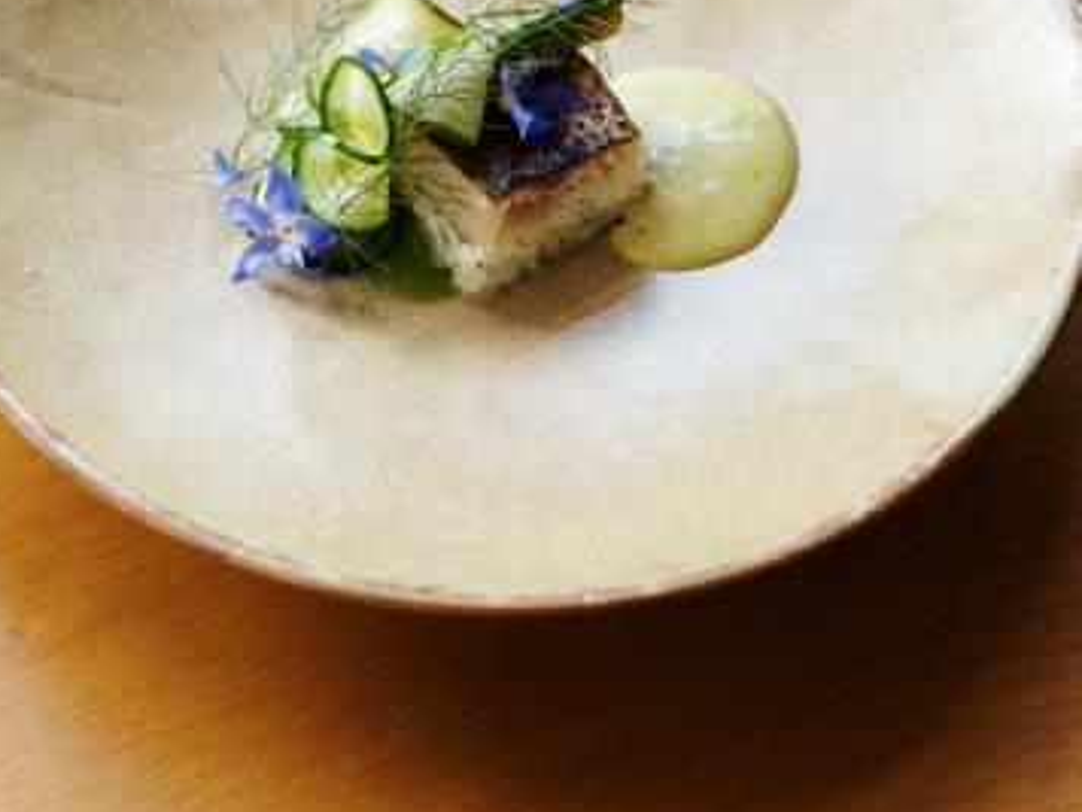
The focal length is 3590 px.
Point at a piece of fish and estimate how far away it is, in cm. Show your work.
Position in the image: (527, 187)
Opposite edges: (427, 235), (636, 129)
Size in the image = √((636 − 427)² + (235 − 129)²) = 234 px
Real size ≈ 5.0 cm
Distance = focal length × real size / size in the image = 3590 × 5.0 / 234 = 76.7 cm
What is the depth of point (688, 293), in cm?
75.8
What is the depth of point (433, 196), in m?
0.769
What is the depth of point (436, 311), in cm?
75.7
